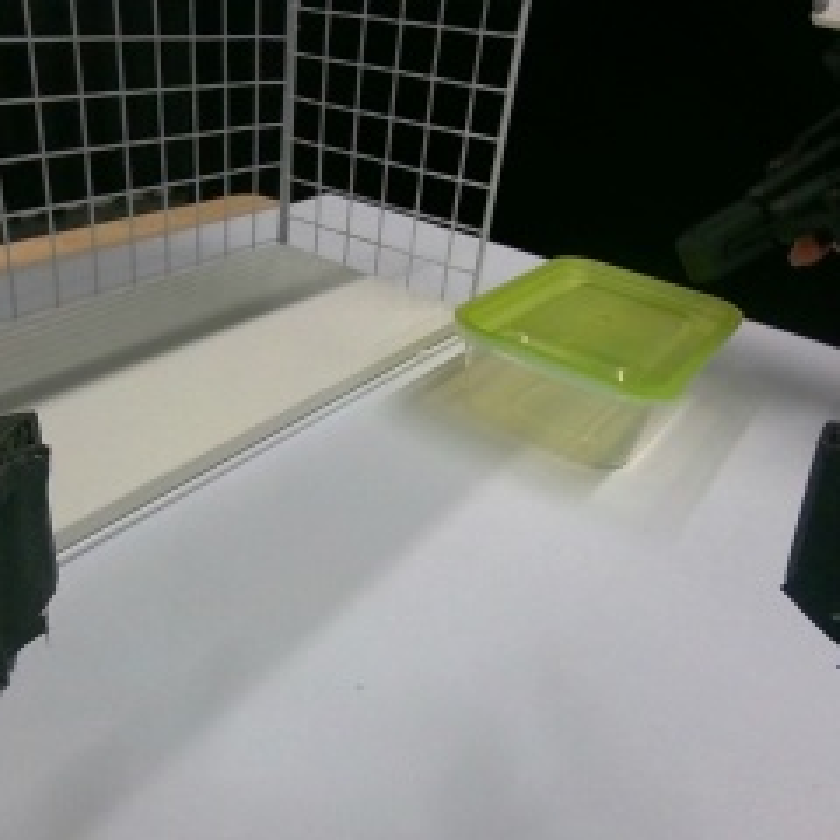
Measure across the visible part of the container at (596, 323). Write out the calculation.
Actual size ≈ 10.9 cm
Edges: (455, 316), (684, 393)
Size in pixels = √((684 - 455)² + (393 - 316)²) = 242 px
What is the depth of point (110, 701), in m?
0.219
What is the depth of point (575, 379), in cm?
33.4
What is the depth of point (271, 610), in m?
0.257
